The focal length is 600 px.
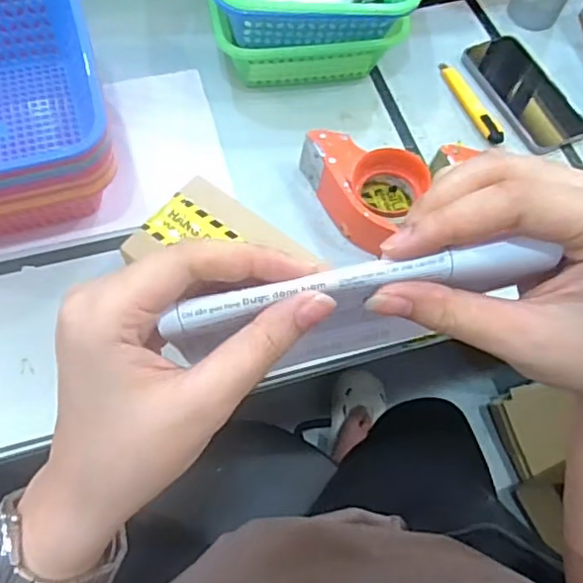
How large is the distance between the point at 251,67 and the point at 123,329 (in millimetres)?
561

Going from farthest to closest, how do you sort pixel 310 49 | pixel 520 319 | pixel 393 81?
1. pixel 393 81
2. pixel 310 49
3. pixel 520 319

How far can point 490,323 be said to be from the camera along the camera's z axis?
0.22 metres

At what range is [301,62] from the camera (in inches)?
26.94

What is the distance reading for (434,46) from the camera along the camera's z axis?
2.524 ft

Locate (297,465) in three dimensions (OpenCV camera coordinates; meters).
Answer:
(0.006, 0.184, 0.648)

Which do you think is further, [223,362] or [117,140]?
[117,140]

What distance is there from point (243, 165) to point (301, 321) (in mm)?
493

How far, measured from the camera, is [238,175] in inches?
26.32

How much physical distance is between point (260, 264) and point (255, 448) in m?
0.47

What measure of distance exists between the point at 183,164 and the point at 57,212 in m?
0.15

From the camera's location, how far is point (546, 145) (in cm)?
72.2

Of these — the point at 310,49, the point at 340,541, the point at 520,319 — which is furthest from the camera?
the point at 310,49

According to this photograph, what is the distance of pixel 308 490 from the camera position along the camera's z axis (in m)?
0.64

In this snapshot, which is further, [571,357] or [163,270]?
[571,357]

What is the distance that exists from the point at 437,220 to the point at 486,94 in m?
0.60

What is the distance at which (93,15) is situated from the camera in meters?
0.74

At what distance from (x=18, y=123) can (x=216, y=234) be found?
26.1 centimetres

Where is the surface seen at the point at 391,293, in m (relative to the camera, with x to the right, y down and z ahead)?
(0.035, 0.000, 0.215)

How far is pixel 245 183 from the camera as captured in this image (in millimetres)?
666

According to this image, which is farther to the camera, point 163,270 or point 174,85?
point 174,85

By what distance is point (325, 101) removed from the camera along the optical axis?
0.73 m

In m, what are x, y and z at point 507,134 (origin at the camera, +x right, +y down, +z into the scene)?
(0.252, -0.186, 0.714)
